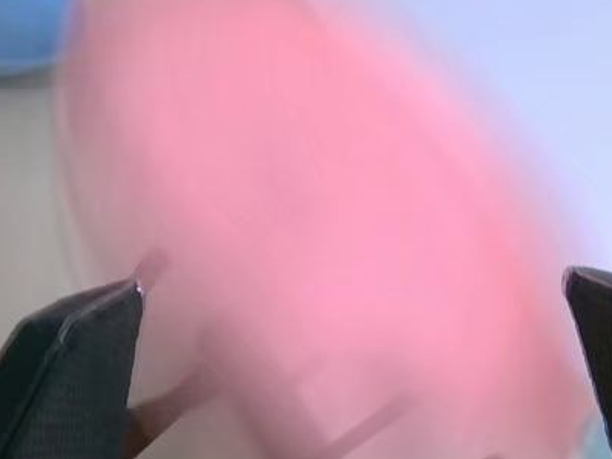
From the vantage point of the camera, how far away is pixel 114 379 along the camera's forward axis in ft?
0.282

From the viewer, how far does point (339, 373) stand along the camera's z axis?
0.202 metres

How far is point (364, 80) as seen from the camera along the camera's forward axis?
0.801 feet

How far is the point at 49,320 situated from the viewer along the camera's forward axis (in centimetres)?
7.5

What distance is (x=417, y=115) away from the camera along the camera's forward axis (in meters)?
0.252

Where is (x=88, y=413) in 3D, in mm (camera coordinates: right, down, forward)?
(-27, 23, 74)

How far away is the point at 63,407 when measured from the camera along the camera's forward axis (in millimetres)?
67

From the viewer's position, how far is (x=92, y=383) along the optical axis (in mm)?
77

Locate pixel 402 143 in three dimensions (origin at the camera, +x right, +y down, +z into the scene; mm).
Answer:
(38, -34, 244)

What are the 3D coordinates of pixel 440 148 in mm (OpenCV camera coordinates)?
(56, -33, 253)

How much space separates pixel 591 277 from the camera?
9.7 cm

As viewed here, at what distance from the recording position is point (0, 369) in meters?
0.066
